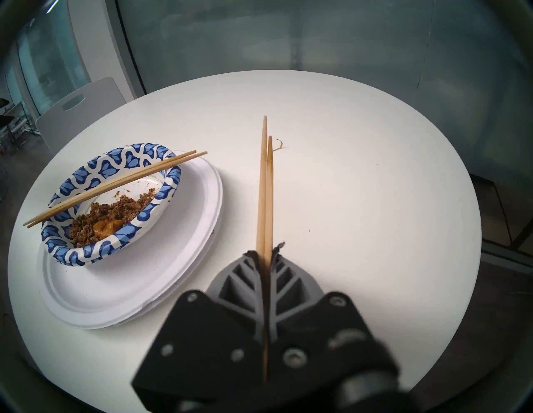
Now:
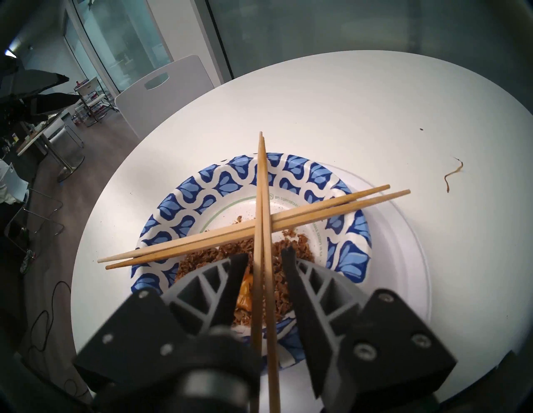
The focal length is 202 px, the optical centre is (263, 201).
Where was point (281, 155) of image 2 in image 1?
[141, 144]
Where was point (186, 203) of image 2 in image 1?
[78, 184]
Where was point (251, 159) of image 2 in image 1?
[122, 149]
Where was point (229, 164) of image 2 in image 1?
[108, 154]
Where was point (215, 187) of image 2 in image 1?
[99, 172]
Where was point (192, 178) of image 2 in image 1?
[82, 167]
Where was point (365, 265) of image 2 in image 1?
[168, 191]
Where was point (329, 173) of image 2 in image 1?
[166, 150]
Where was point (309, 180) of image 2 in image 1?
[157, 157]
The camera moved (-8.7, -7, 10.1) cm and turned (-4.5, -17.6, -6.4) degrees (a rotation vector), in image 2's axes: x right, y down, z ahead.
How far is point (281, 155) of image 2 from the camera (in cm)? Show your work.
Same point in image 1: (141, 144)
Lens distortion: too large to triangulate
Depth by eye: about 19.2 cm
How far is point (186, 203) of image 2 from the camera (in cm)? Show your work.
Same point in image 1: (78, 184)
Lens distortion: too large to triangulate
Depth by eye: about 19.8 cm
